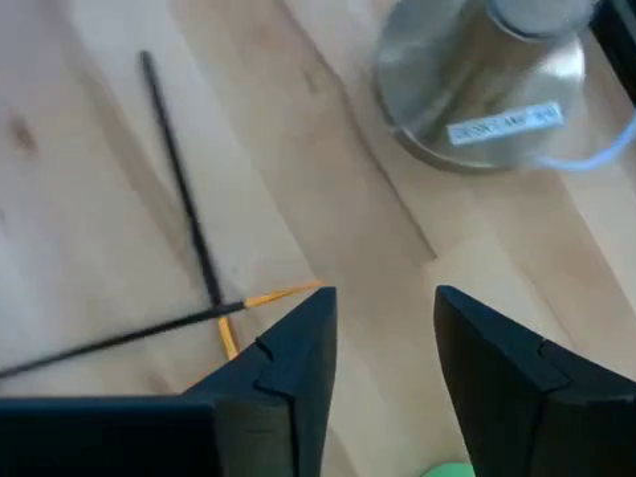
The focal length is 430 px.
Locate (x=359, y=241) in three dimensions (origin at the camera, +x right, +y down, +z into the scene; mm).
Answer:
(21, 2, 212)

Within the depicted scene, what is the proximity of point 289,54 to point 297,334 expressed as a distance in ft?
0.58

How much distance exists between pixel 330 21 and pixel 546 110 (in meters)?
0.11

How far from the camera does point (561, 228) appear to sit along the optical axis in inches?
8.08

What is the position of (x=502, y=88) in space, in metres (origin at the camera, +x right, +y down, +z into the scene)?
(0.078, -0.064, 0.175)

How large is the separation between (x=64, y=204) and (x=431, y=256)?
18.2 centimetres

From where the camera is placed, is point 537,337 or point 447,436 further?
point 447,436

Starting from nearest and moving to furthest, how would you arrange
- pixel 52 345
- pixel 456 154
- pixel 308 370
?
pixel 308 370 < pixel 456 154 < pixel 52 345

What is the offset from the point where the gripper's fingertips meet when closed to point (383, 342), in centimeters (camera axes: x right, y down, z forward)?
(1.2, 3.3, 10.1)

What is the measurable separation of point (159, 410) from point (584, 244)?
0.22 m

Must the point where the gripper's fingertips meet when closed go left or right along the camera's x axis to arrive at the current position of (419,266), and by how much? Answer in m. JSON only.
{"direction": "right", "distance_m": 0.030}

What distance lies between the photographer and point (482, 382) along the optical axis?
7.7cm

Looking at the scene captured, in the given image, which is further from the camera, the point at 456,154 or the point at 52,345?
the point at 52,345

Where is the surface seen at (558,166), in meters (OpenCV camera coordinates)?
(0.117, -0.035, 0.200)

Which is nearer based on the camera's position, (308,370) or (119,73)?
(308,370)

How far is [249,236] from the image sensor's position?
0.21 meters

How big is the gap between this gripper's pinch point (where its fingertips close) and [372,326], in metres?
0.10

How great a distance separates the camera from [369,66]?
0.701 feet

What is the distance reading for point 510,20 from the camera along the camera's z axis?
0.426ft

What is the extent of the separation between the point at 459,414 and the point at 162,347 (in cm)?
16.5

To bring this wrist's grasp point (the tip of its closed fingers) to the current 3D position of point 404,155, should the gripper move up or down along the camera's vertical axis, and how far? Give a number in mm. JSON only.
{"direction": "up", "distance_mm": 59}

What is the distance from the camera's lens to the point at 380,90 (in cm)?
19.8

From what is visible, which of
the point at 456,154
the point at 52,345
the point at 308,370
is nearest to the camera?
the point at 308,370

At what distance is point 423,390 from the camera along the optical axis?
0.21 meters

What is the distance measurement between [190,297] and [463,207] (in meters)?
0.14

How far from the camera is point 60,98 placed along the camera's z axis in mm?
223

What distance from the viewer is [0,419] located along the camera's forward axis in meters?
0.04
